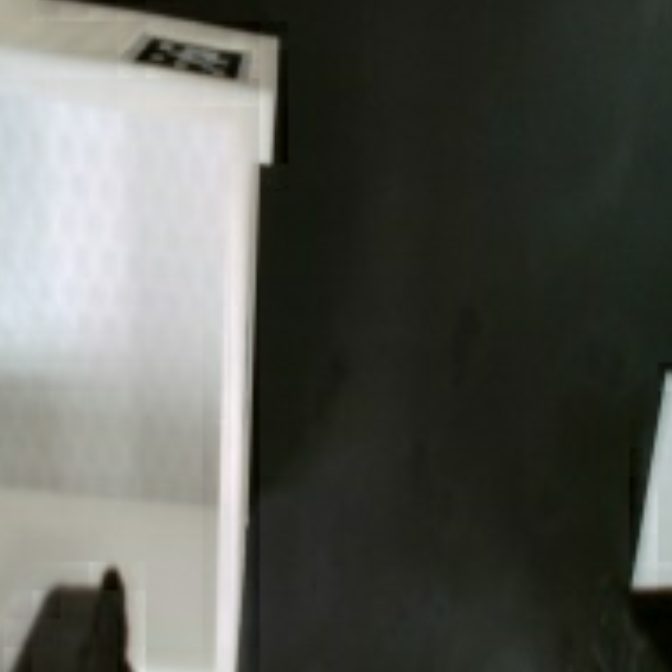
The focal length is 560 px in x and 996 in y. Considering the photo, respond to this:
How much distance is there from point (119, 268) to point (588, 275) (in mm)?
133

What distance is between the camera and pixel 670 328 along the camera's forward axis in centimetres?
17.2

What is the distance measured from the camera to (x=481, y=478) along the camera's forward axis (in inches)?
7.04

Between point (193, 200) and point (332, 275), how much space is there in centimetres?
4.0

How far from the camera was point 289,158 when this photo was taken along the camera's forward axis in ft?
0.494

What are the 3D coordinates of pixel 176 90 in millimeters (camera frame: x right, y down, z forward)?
(-30, -26, 104)

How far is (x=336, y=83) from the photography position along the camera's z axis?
14.7 cm

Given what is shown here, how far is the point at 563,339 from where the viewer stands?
170 mm

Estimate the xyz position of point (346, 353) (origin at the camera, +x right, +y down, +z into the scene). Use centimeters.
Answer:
(0.3, 0.3, 16.5)

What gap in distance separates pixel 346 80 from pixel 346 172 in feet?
0.046

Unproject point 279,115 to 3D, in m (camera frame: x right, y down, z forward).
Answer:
(-0.015, -0.033, 0.148)

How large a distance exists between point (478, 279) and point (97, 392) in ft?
0.365

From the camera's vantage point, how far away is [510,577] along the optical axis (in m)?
0.189

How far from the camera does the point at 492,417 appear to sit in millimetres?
174

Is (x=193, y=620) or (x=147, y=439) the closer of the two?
(x=193, y=620)

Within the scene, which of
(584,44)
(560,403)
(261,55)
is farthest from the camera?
(560,403)

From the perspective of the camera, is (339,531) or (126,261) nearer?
(126,261)

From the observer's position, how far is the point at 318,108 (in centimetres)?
14.8

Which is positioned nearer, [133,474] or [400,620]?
[133,474]

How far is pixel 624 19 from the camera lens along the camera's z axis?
0.490 feet

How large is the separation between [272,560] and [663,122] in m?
0.134

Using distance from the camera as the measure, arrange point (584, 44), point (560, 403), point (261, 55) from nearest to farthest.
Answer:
point (261, 55), point (584, 44), point (560, 403)

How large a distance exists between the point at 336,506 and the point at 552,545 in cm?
7.2
